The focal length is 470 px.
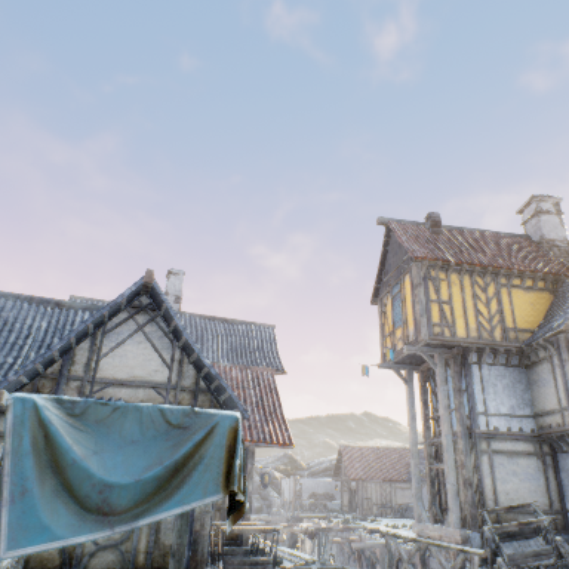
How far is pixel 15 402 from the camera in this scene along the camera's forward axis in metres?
6.37

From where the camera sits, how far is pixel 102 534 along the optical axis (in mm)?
6200

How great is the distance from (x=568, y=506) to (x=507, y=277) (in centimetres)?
801

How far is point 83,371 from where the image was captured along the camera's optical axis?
10.4 metres

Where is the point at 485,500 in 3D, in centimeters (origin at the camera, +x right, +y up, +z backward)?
(651, -699, -1544)

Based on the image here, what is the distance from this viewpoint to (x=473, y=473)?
16062mm

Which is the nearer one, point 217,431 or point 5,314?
point 217,431

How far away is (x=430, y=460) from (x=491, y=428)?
126 inches

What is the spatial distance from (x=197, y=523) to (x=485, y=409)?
11.1 metres

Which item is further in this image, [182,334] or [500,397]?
[500,397]

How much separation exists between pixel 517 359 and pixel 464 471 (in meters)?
4.70

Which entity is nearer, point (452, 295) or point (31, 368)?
point (31, 368)

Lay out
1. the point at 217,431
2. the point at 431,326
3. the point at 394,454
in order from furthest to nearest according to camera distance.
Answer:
1. the point at 394,454
2. the point at 431,326
3. the point at 217,431

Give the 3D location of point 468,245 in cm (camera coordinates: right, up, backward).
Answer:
(770, 161, -1956)

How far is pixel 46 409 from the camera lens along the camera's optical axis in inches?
256

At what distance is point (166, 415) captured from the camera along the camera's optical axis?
720cm

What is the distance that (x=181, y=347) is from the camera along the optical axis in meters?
11.3

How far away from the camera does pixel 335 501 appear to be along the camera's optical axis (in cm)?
4758

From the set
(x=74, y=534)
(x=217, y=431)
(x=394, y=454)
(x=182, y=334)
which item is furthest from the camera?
(x=394, y=454)

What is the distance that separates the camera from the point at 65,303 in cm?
1291

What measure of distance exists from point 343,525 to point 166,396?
20.1 meters

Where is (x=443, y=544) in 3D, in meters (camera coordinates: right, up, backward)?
(3.09, -5.04, -9.28)

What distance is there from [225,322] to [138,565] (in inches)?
629
